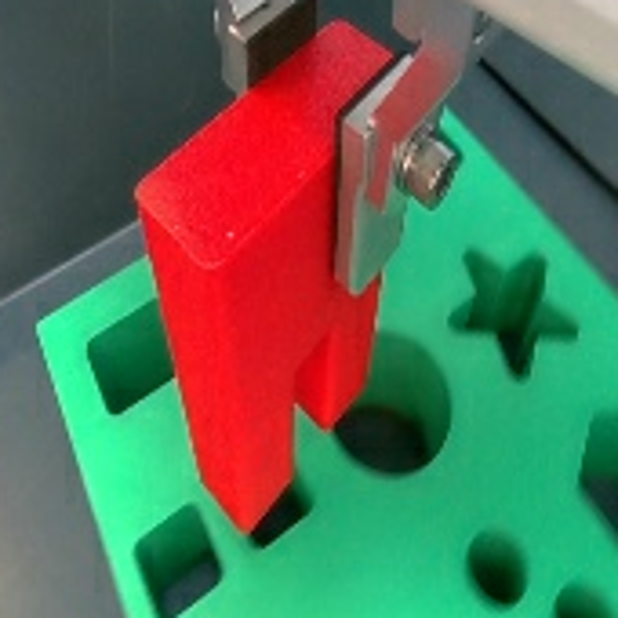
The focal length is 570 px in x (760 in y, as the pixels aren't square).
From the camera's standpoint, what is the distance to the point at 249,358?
13.4 centimetres

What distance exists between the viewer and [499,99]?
1.316 ft

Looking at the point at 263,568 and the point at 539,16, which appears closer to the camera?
the point at 539,16

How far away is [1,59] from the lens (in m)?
0.276

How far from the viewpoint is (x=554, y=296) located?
262mm

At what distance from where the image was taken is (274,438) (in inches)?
6.54

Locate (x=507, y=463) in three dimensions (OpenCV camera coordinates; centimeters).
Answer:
(7.8, 4.6, 22.5)

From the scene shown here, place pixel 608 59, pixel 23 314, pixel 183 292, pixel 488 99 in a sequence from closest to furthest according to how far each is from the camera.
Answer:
pixel 608 59
pixel 183 292
pixel 23 314
pixel 488 99

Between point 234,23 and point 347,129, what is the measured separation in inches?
1.29

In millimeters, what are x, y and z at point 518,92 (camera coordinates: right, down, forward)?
(143, -111, 396)

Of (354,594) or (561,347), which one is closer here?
(354,594)

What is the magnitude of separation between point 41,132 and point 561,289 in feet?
0.886

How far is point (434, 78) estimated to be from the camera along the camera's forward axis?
0.103 m

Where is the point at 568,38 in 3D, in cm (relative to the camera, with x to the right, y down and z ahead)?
(3.2, -2.5, 7.0)

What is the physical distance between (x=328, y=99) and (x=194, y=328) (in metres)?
0.049

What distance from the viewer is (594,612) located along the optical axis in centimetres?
20.7

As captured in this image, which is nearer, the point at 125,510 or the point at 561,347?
the point at 125,510

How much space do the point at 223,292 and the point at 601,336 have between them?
20.0cm

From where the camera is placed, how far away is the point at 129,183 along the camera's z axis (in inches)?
13.44

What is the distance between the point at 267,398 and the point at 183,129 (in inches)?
9.09

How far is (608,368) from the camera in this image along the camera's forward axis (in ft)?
0.802

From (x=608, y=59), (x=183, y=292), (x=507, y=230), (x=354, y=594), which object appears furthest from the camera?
(x=507, y=230)

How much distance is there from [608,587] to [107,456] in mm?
193
